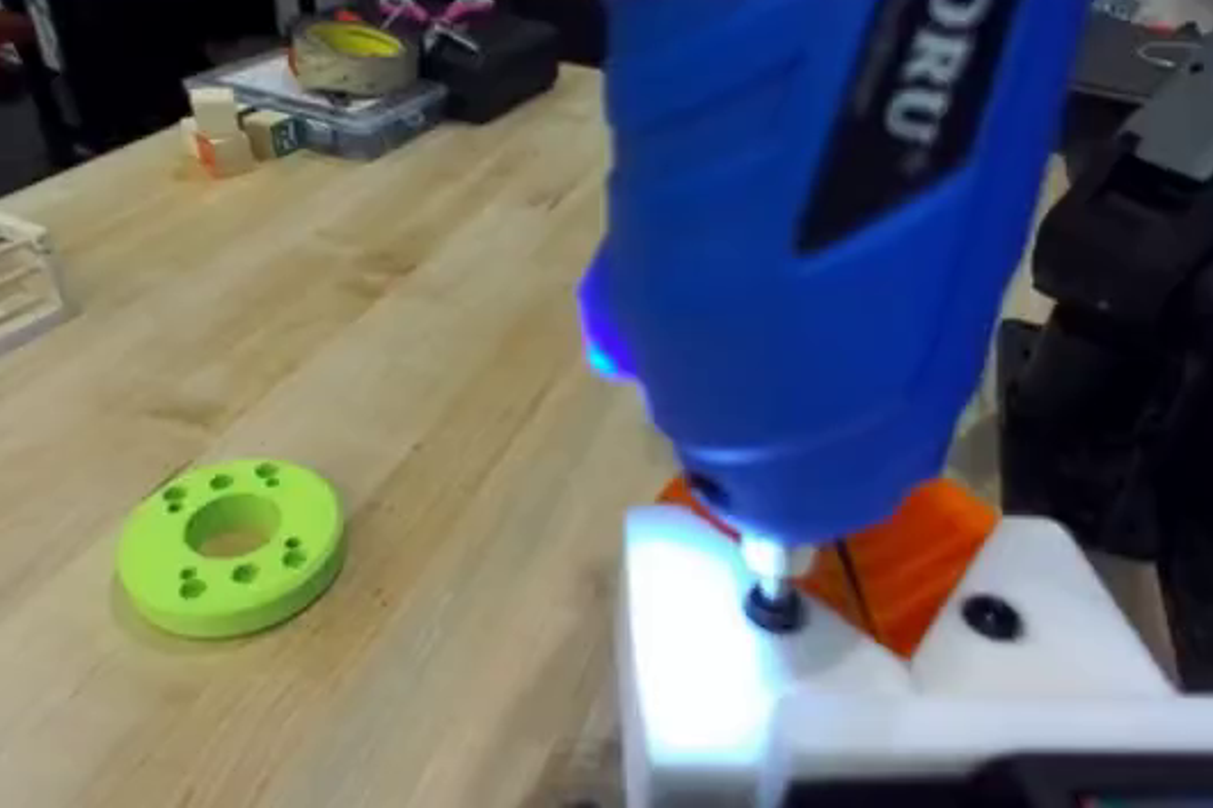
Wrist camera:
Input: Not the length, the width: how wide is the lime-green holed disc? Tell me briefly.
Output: A gripper closing on the lime-green holed disc needs an opening of about 8.7 cm.
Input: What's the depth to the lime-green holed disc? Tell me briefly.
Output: The camera sees the lime-green holed disc at a depth of 32.0 cm.
